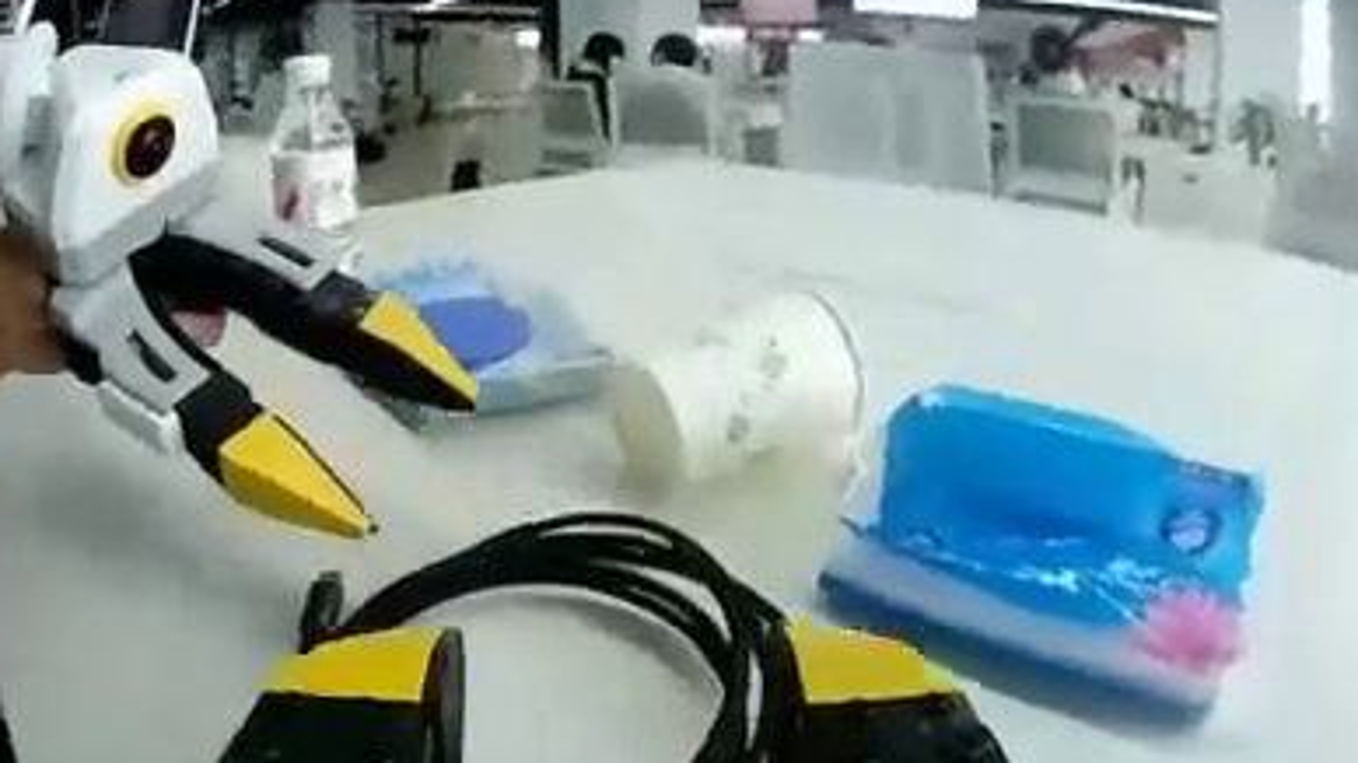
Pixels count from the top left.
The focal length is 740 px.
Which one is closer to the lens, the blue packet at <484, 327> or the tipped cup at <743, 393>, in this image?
The tipped cup, it seems.
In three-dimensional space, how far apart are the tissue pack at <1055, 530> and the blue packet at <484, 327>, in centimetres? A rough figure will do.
31 centimetres
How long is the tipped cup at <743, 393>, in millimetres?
97 millimetres.
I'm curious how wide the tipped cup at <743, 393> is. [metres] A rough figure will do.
Around 0.05 metres across.
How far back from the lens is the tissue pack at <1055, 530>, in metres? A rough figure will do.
I'd estimate 0.19 metres.
